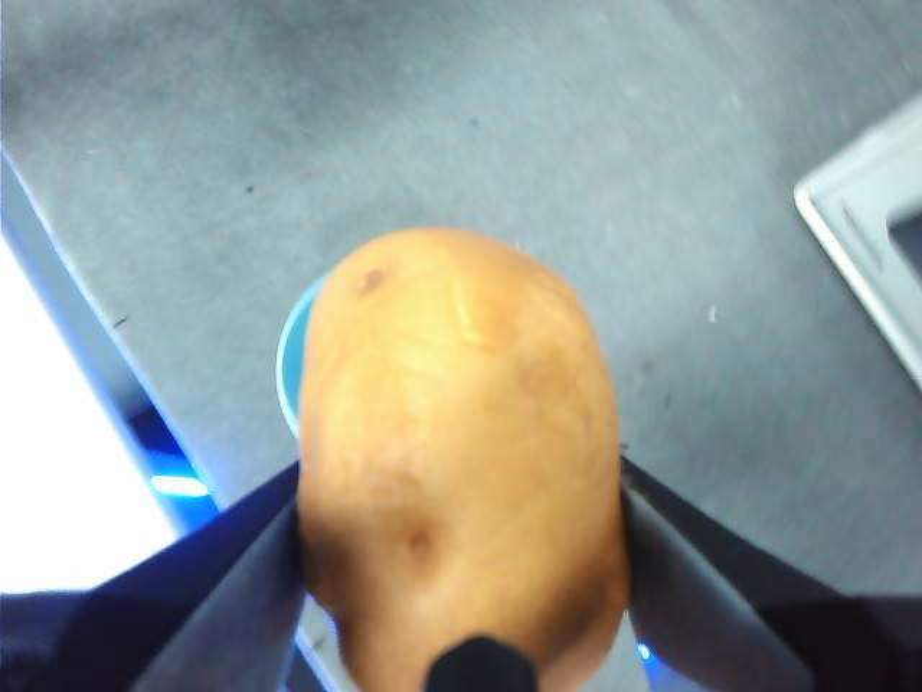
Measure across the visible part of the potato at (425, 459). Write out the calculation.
Physical span: about 5.3 cm
Edges: (301, 459), (620, 459)
Span in the image = 620 - 301 = 319 px
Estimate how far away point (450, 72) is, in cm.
41.8
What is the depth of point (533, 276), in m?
0.108
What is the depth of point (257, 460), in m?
0.378
